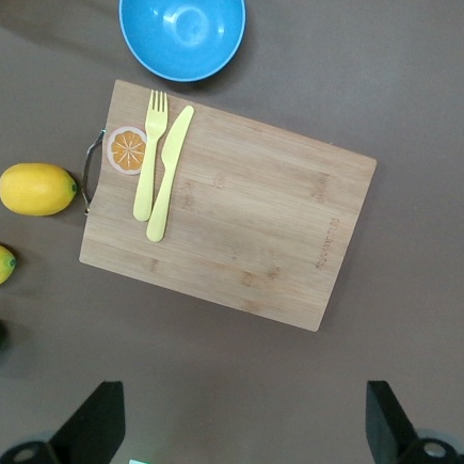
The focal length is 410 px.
Move the end effector until it points at the wooden cutting board at [267, 197] — how far in each direction, sideways and vertical in centimeters? Tell me briefly.
=> Roughly 0.3 centimetres right and 7.6 centimetres up.
How much more must the gripper move forward for its fingers to be level with the orange at [127, 139] in centimeters? Tell me briefly.
=> 35.1 centimetres or so.
Along the approach direction, how far must the gripper still advance to reach the wooden cutting board at [267, 197] in centimeters? Tell me briefly.
=> Roughly 35.9 centimetres.
